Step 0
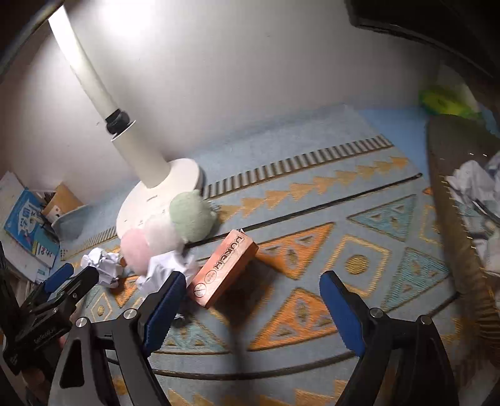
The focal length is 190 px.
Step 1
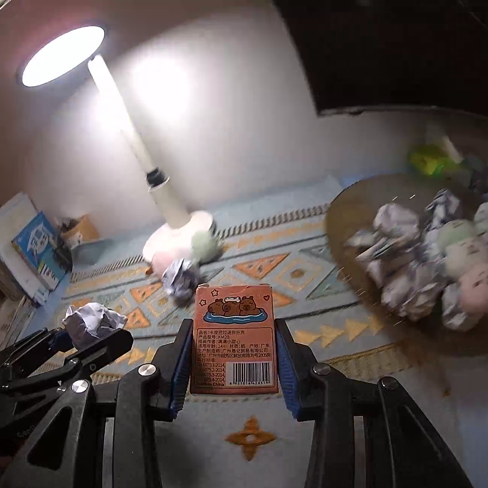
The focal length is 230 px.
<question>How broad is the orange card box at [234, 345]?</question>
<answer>Around 3.9 cm</answer>
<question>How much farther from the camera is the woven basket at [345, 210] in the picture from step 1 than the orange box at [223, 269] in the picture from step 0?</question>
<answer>11.9 cm</answer>
